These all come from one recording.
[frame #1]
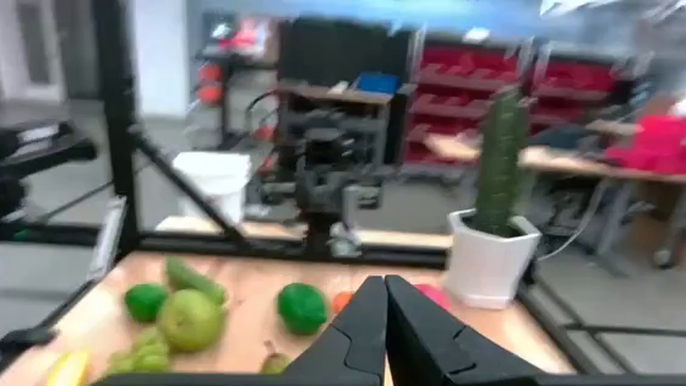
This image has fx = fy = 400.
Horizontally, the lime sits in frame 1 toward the left.
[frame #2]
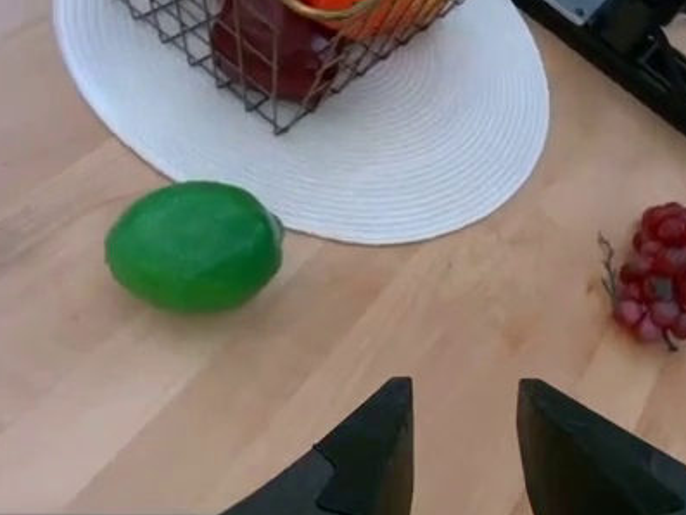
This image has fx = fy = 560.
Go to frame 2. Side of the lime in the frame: left.
